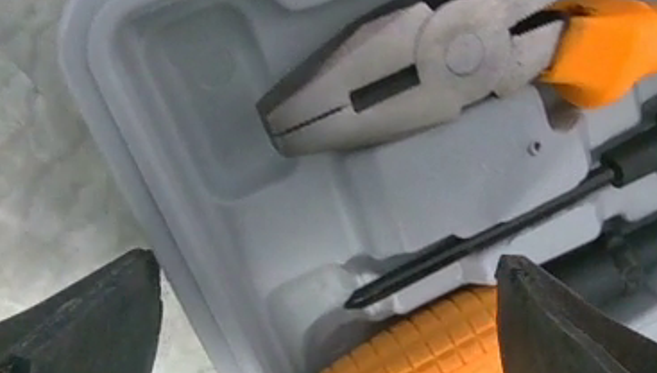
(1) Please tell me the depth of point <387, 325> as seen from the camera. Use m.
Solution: 0.171
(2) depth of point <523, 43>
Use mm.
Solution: 147
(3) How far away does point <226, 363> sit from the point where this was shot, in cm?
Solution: 15.3
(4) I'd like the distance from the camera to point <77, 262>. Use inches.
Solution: 6.3
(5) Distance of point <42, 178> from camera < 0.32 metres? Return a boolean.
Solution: True
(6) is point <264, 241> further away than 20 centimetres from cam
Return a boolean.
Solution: False
